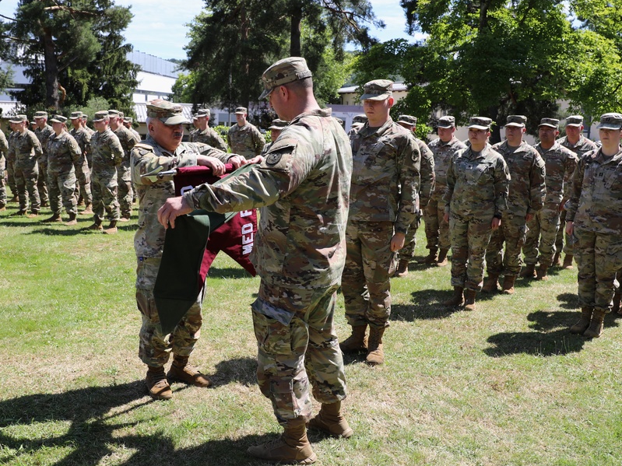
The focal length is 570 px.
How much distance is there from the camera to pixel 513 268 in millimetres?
8240

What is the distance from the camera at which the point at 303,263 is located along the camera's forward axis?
3.53m

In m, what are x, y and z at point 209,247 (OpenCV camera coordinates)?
(-0.74, 0.11, 4.20)

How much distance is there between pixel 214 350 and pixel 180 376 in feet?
2.51

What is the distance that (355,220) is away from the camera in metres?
5.42

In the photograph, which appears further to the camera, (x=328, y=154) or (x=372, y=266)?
(x=372, y=266)

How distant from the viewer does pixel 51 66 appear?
26721mm

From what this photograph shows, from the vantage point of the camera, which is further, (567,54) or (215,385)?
(567,54)

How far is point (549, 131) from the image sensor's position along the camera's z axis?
30.0 ft

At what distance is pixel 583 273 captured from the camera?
253 inches

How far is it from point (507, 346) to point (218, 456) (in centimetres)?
350

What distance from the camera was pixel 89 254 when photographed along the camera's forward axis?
1006 centimetres

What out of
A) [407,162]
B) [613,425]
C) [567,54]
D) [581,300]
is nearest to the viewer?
[613,425]

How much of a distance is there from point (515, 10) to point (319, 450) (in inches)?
886

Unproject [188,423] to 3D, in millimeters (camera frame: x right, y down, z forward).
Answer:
(-911, 1414, 4321)

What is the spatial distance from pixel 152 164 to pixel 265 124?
80.1 feet

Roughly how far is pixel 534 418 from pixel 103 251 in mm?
7944

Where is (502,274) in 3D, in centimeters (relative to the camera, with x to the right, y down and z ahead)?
(298, 64, 887)

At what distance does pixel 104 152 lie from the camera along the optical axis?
1193 cm

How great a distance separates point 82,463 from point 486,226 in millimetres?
5337

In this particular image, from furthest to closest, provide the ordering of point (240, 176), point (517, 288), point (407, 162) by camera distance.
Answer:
point (517, 288), point (407, 162), point (240, 176)

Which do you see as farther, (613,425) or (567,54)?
(567,54)

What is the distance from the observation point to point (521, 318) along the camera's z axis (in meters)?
7.09
